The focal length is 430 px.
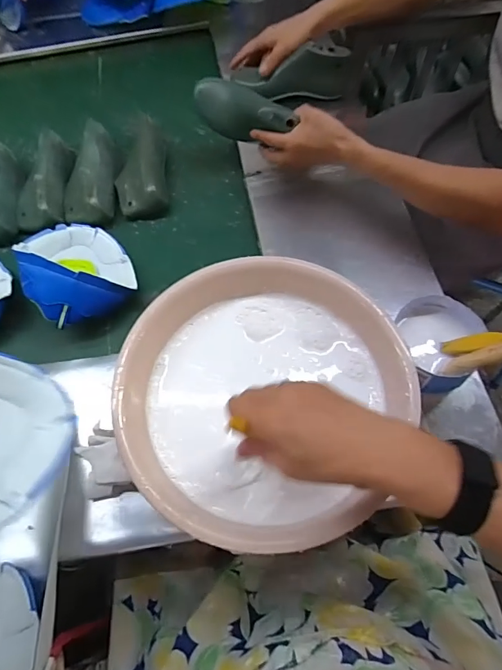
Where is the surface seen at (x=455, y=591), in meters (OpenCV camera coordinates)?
(0.223, 0.280, 0.465)

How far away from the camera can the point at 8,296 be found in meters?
0.640

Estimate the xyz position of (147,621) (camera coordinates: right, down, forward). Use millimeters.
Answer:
(-120, 331, 491)

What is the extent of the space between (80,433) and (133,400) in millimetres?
149

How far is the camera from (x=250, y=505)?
44.0 centimetres

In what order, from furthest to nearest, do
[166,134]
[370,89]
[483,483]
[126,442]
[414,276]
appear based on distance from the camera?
[370,89] → [166,134] → [414,276] → [126,442] → [483,483]

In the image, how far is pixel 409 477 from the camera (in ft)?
0.942

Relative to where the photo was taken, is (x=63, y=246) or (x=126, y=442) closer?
(x=126, y=442)

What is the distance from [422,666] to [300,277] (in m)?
0.385

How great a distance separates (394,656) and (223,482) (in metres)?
0.207

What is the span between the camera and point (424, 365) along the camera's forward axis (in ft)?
1.599

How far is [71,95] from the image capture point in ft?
3.048

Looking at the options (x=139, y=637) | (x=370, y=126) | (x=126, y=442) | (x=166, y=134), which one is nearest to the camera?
(x=126, y=442)

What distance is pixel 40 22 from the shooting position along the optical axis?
1.023m

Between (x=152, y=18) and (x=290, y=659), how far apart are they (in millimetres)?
1176

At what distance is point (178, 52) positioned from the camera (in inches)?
37.93

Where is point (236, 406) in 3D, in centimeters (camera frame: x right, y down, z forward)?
(-1.3, 6.0, 35.8)

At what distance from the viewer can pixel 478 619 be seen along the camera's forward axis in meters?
0.442

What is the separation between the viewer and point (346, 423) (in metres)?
0.318

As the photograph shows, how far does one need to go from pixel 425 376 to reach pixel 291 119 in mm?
425

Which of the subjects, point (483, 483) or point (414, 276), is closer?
point (483, 483)

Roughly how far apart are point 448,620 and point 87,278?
590 millimetres

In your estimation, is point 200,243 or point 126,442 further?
point 200,243
